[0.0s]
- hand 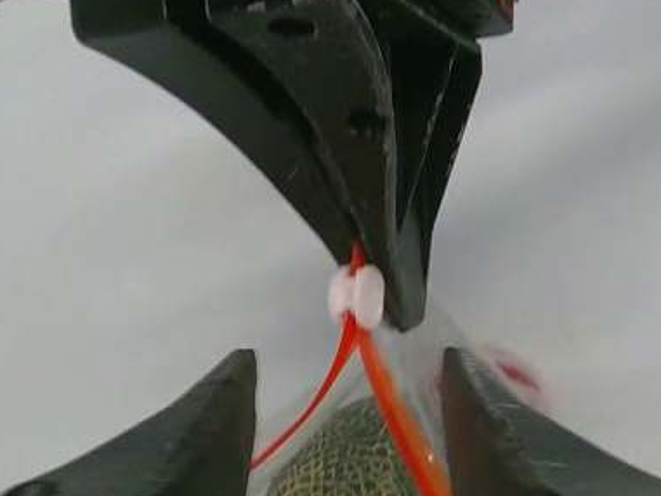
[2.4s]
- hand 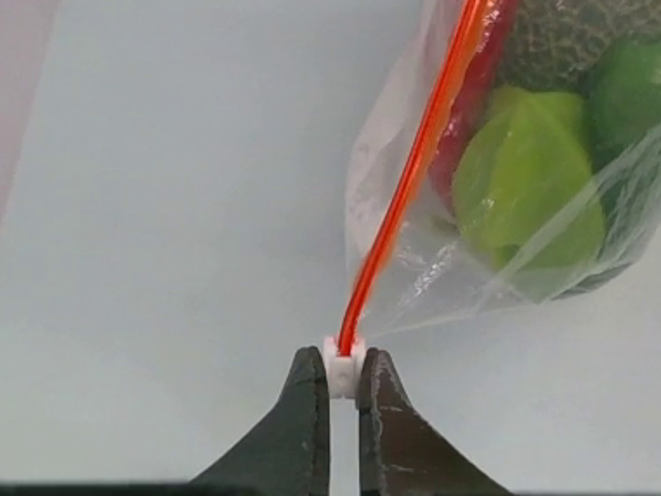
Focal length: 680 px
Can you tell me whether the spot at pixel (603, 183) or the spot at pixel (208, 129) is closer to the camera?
spot at pixel (603, 183)
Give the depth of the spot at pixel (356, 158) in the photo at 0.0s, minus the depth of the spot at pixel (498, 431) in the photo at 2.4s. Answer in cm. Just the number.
-20.8
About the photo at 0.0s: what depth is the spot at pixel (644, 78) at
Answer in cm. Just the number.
41.6
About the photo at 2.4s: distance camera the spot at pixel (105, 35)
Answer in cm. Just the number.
48.5
